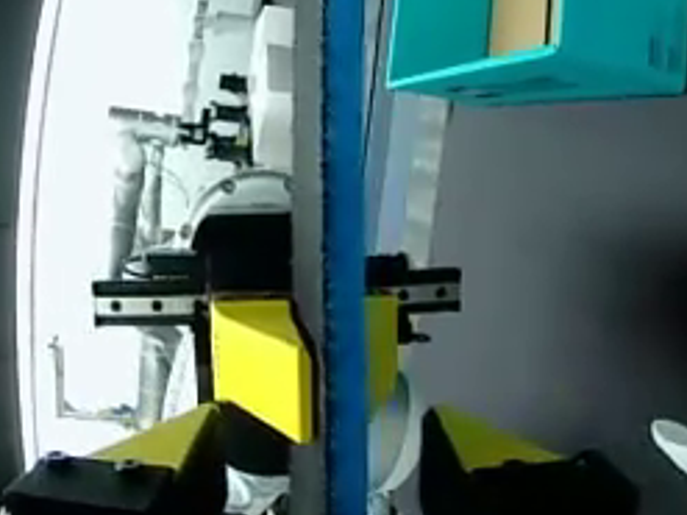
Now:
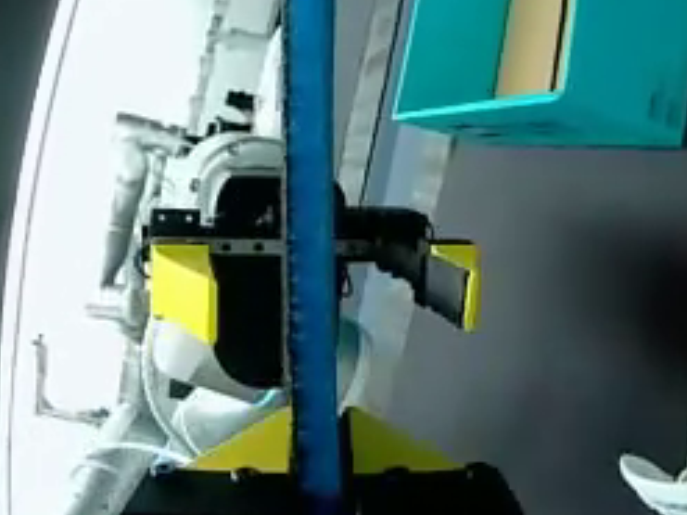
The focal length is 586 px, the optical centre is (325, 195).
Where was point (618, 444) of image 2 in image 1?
[643, 411]
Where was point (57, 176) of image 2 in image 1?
[57, 178]
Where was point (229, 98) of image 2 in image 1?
[222, 82]
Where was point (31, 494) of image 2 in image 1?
hidden
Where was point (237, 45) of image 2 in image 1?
[225, 29]
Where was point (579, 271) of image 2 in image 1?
[590, 228]
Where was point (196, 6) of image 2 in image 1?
out of view
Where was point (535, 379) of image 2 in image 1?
[554, 343]
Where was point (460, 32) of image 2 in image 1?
out of view
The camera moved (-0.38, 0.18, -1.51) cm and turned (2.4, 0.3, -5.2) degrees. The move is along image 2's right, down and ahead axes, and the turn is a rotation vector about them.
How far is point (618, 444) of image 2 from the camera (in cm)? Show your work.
Same point in image 1: (643, 411)
Lens distortion: too large to triangulate
Depth by eye ≈ 41.9 cm
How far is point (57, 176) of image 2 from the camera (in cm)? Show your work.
Same point in image 1: (57, 178)
Lens distortion: too large to triangulate
Depth by eye ≈ 448.9 cm
